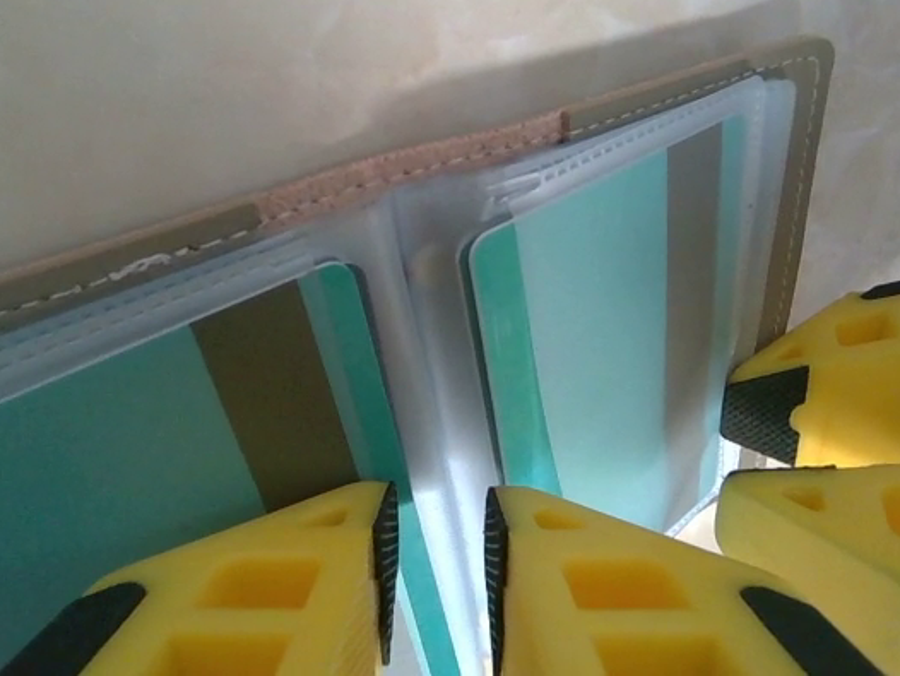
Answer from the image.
Query: In the approach direction, what's the distance between the fingertips and the teal card at pixel (603,291)?
Result: 2.3 cm
Query: In the approach direction, what's the distance between the fingertips and the card holder at pixel (534,317)?
Result: 1.5 cm
Query: Work out how much the end effector should move sideways and vertically to point at the teal card at pixel (603,291).
a: 2.5 cm right; 2.3 cm up
b: 2.5 cm left; 2.3 cm up
c: 2.5 cm left; 2.3 cm down
d: 2.5 cm right; 2.3 cm down
Result: a
Query: left/right + up/down from the gripper axis to the card holder at pixel (534,317)
a: 1.3 cm right; 2.3 cm up
b: 1.3 cm right; 2.3 cm down
Result: a
